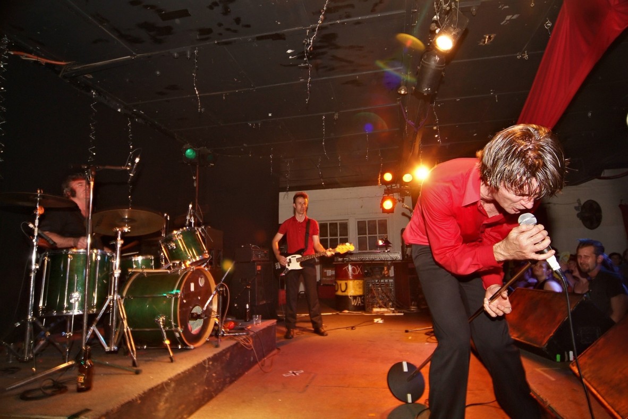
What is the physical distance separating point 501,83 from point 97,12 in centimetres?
613

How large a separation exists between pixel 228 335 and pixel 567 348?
11.1ft

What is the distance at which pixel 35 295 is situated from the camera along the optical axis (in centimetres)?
423

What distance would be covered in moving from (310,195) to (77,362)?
11.5 meters

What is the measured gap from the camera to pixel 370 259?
916 cm

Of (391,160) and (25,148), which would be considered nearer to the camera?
(25,148)

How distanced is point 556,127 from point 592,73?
2.31 m

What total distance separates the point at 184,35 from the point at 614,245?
43.8 ft

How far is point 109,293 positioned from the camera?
3.53m

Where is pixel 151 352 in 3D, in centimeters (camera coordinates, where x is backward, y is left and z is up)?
(-334, 156, -138)

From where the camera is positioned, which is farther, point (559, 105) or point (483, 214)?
point (559, 105)

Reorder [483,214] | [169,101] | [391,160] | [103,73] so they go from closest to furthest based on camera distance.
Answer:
[483,214]
[103,73]
[169,101]
[391,160]

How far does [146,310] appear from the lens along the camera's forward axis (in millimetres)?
3301

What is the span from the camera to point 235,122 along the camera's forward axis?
7.44m

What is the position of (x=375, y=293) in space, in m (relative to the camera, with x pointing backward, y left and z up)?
(-8.97, -1.60, -2.17)

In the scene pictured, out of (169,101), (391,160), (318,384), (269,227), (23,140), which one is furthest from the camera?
(391,160)

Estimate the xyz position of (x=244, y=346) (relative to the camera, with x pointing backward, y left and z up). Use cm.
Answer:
(-375, 75, -148)

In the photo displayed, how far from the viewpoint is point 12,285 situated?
4277mm

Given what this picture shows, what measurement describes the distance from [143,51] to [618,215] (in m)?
13.8

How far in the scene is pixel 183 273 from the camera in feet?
11.5

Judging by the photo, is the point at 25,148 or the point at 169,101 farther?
the point at 169,101

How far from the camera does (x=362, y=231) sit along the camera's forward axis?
13.4m

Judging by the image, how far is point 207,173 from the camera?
8797mm
